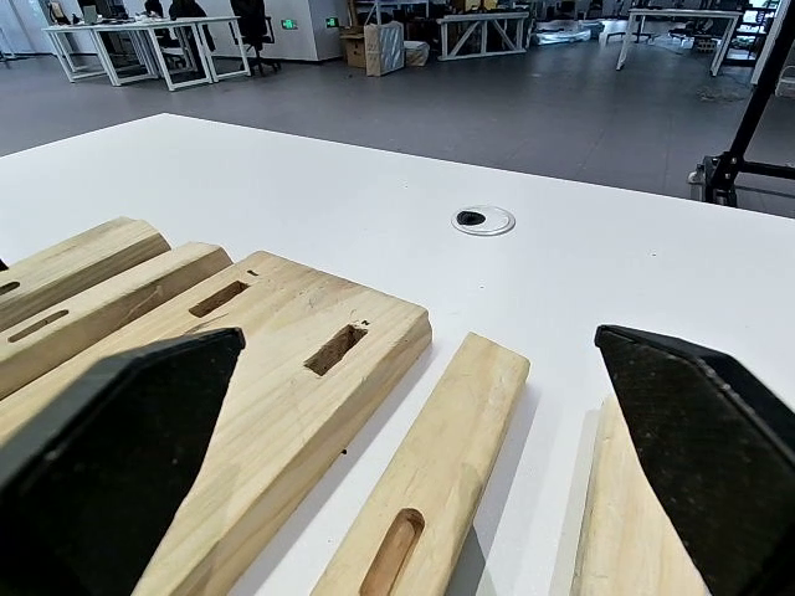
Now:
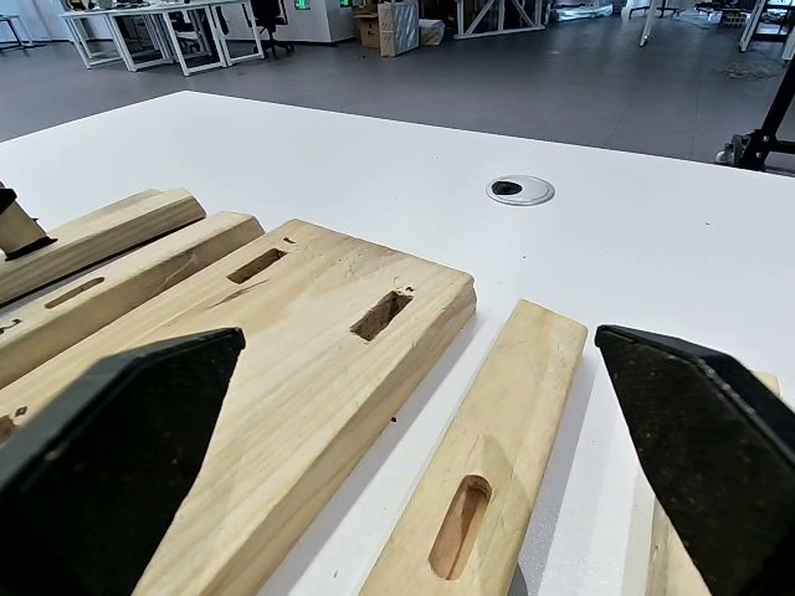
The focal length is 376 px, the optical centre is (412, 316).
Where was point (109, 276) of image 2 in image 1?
[74, 308]
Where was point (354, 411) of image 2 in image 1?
[301, 447]
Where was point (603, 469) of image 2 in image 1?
[537, 498]
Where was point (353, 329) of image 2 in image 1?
[307, 364]
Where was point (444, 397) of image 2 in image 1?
[394, 429]
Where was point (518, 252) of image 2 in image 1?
[476, 283]
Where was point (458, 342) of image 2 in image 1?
[413, 372]
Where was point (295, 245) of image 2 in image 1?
[258, 277]
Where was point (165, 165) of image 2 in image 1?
[140, 190]
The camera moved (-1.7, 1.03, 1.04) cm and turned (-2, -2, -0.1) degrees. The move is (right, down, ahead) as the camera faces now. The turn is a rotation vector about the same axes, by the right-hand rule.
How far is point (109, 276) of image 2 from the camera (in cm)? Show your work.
In image 1: (74, 308)
Lens distortion: small
With the camera's turn undone = (74, 308) rotated by (2, 2, 0.1) degrees = (97, 295)
Shift in y = 295 - 276 = 19 px
Pixels from centre = 295 - 316 = -21 px
Depth = (focal length * move down - pixels from centre * move ahead) / shift = (376 * 1.03 - (-21) * 1.04) / 19 = (387.28 - (-21.84)) / 19 = 409.12 / 19 = 21.5 cm
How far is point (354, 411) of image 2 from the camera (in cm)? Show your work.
In image 1: (301, 447)
Lens distortion: small
With the camera's turn undone = (301, 447) rotated by (2, 2, 0.1) degrees = (316, 431)
Shift in x = 316 - 354 = -38 px
Pixels from centre = 316 - 412 = -96 px
Depth = (focal length * move right - pixels from centre * move ahead) / shift = (376 * (-1.7) - (-96) * 1.04) / (-38) = (-639.2 - (-99.84)) / (-38) = -539.36 / (-38) = 14.2 cm
